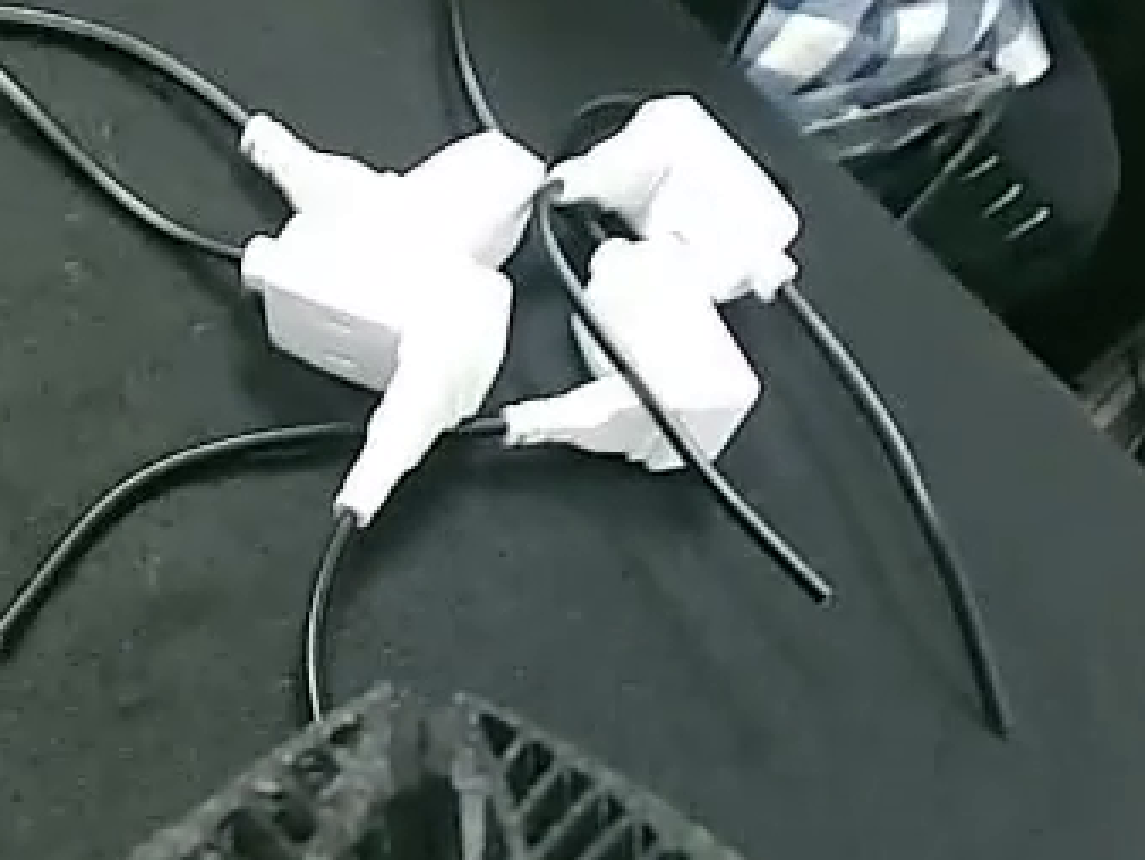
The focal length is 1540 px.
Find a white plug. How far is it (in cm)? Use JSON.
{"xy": [677, 175], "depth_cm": 38.4}
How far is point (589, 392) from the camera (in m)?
0.34
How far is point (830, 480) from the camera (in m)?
0.38
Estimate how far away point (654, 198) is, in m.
0.39
